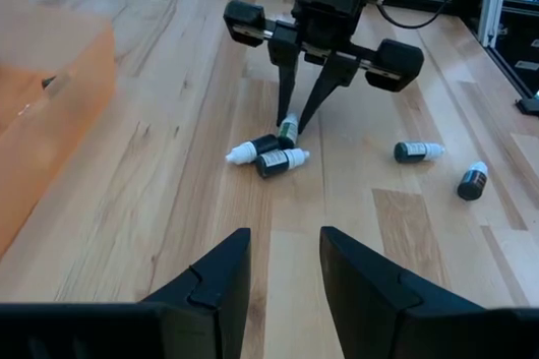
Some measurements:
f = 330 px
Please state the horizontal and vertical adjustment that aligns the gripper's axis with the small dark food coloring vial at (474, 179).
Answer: right: 18.0 centimetres; down: 3.7 centimetres
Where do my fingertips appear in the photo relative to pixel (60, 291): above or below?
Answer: above
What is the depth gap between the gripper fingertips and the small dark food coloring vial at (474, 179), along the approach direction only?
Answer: about 17.8 centimetres
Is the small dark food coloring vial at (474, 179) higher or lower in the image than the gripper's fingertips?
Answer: higher
